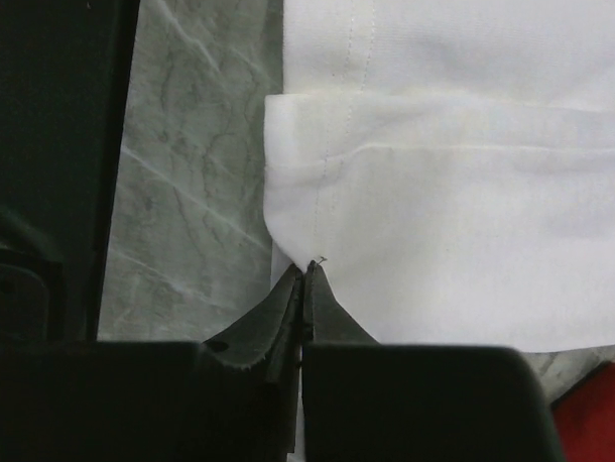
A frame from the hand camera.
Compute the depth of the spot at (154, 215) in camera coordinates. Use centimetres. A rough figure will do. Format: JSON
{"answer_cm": 15}

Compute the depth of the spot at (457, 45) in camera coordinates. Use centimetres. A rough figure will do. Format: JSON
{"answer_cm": 12}

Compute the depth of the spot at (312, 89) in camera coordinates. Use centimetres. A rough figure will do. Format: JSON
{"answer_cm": 13}

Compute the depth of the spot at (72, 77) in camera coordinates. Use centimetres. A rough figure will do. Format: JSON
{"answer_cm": 13}

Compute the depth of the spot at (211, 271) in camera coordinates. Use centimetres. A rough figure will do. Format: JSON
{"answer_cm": 16}

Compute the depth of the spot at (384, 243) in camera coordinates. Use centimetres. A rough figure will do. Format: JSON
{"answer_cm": 15}

